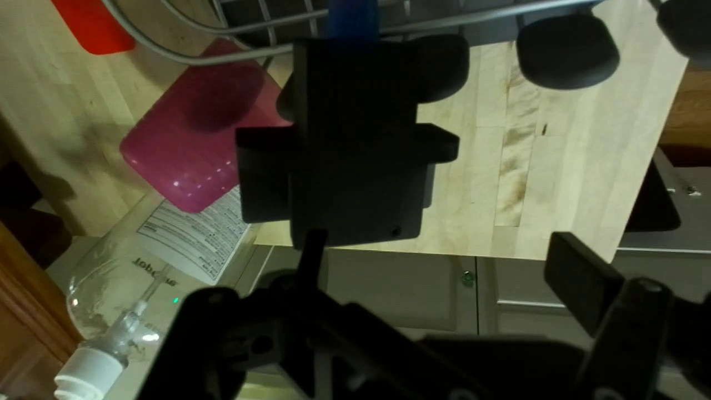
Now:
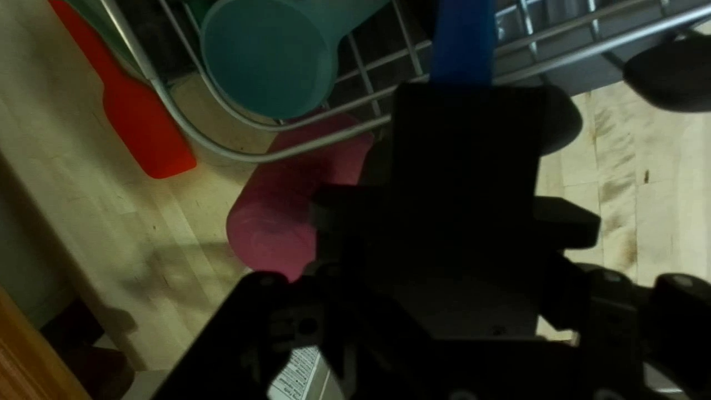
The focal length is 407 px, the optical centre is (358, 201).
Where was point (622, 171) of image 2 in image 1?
[526, 122]
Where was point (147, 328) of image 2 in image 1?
[85, 197]
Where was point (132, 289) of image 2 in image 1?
[70, 159]
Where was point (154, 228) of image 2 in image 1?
[91, 103]
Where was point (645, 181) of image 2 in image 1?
[542, 133]
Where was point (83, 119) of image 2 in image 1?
out of view
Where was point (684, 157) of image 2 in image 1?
[577, 118]
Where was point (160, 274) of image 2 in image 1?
[98, 149]
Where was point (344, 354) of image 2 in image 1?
on the gripper
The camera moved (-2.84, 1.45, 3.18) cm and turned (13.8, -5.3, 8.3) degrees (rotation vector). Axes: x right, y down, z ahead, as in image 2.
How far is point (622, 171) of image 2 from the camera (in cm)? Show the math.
In image 1: (526, 122)
Lens distortion: small
With the camera's turn undone = (526, 122) rotated by (-13.8, 5.3, -8.3) degrees = (561, 193)
Shift in x = 561 − 622 = -61 px
Pixels from centre = 561 − 358 = 203 px
Depth = (focal length × move right − pixels from centre × move ahead) ÷ shift = (407 × (-2.84) − 203 × 3.18) ÷ (-61) = (-1155.88 − 645.54) ÷ (-61) = -1801.42 ÷ (-61) = 29.5 cm
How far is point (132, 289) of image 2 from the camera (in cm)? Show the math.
In image 1: (70, 159)
Lens distortion: small
With the camera's turn undone = (70, 159) rotated by (-13.8, 5.3, -8.3) degrees = (123, 295)
Shift in x = 123 − 132 = -9 px, too small to triangulate
Depth ≈ 44.8 cm
